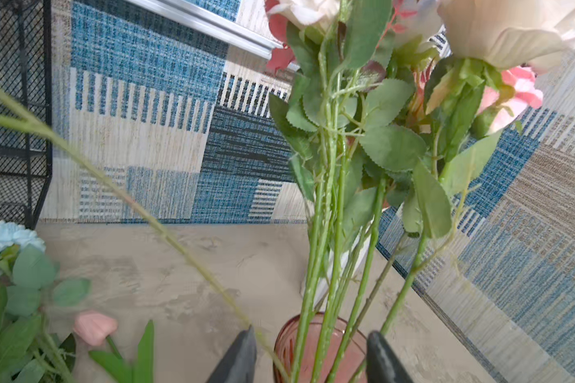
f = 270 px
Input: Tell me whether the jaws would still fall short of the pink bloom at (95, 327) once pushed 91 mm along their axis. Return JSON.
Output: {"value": true}
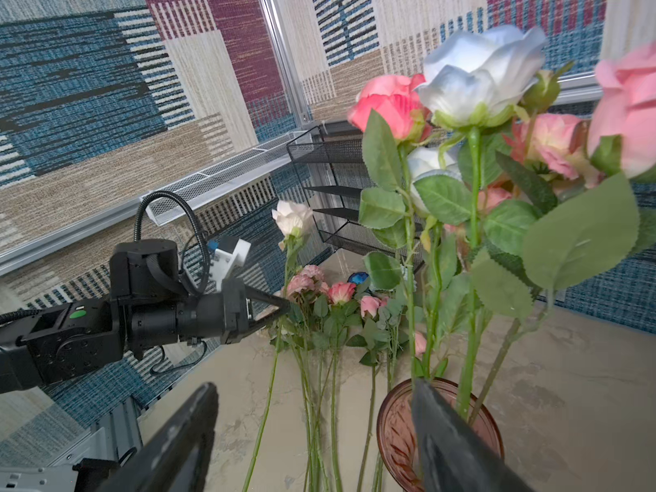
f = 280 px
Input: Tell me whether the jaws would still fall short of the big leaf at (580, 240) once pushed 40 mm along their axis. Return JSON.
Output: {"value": true}
